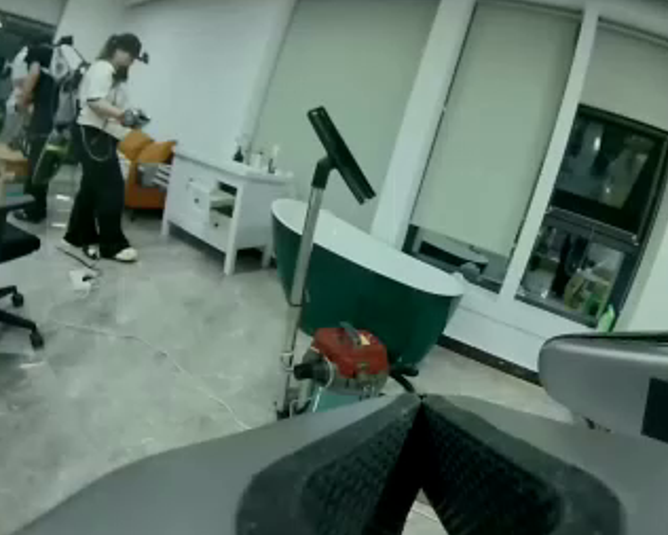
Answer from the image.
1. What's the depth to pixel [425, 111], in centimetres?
It's roughly 196.8 centimetres from the lens.
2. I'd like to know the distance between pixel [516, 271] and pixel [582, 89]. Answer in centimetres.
About 134.4 centimetres apart.
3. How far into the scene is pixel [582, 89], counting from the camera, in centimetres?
Around 150.3 centimetres.
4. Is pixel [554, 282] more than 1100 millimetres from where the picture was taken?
yes
